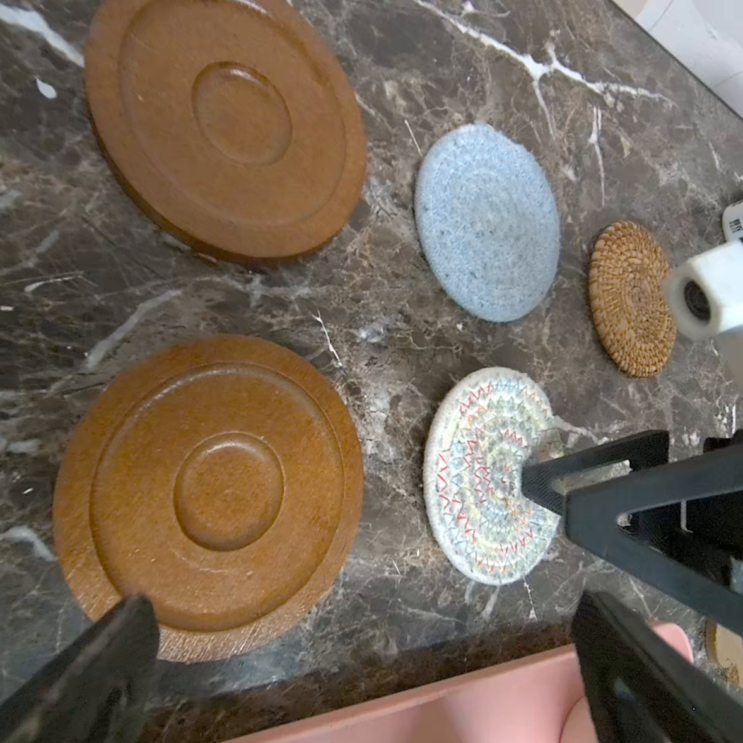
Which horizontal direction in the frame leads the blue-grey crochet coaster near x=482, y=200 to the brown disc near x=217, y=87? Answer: left
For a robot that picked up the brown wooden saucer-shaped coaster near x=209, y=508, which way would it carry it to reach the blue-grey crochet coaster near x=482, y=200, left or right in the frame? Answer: right
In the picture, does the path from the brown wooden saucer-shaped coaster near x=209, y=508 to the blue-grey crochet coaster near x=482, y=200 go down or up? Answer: up
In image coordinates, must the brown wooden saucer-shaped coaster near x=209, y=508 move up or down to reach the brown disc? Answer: up
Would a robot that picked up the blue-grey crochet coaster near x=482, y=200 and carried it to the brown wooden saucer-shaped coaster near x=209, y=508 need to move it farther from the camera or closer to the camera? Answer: closer
